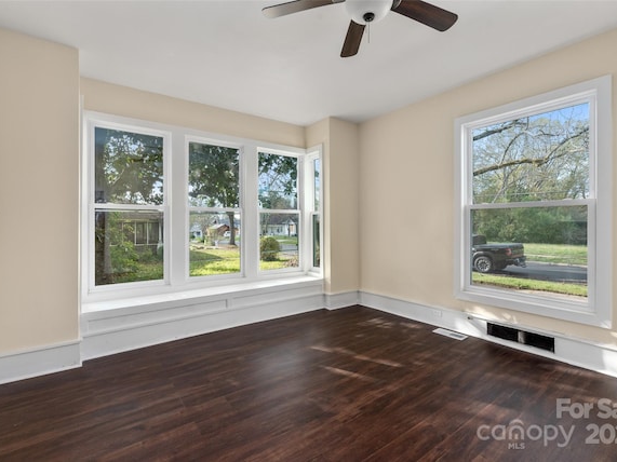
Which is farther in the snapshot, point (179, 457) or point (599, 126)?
point (599, 126)

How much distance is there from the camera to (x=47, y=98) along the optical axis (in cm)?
278

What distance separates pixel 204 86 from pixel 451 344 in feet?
12.7

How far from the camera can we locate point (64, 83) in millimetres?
2834

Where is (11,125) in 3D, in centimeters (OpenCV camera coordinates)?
(-239, -85, 265)

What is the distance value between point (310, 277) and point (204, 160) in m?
2.25

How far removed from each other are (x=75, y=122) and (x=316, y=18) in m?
2.28

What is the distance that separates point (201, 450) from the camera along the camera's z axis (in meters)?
1.79

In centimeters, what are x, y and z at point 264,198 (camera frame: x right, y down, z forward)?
(-65, -49, 473)

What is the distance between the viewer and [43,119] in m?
2.76

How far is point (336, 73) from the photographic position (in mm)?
3273

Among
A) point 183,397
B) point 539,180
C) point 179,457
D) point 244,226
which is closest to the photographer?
point 179,457

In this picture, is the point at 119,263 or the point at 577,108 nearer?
the point at 577,108

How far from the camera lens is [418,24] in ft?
7.96

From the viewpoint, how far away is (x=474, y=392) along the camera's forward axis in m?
2.28

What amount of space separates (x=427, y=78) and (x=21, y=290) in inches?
168

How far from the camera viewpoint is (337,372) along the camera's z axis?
104 inches

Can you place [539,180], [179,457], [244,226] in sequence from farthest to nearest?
[244,226] > [539,180] > [179,457]

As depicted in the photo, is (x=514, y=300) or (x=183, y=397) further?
(x=514, y=300)

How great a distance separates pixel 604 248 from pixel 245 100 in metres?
3.98

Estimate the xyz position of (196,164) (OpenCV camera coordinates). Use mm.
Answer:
(-1461, -869, 4179)

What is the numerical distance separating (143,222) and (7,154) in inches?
54.1

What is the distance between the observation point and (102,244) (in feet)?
11.7
